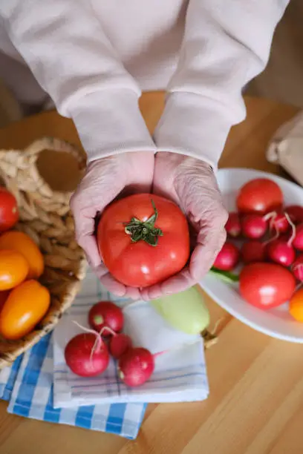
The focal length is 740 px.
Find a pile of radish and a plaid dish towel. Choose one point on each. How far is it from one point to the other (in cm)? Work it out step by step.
Pile of radish: pixel (107, 345), depth ≈ 91.9 cm
Plaid dish towel: pixel (142, 332), depth ≈ 93.0 cm
Difference in the image plane ≈ 4.6 cm
Depth difference = 93.0 - 91.9 = 1.1 cm
Straight-line distance = sqrt(difference in the image plane^2 + depth difference^2) = sqrt(4.6^2 + 1.1^2) = 4.7 cm
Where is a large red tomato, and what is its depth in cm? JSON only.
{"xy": [143, 239], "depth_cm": 80.8}
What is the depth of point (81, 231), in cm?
85.3
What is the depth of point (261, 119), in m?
1.068
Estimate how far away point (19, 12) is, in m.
0.839
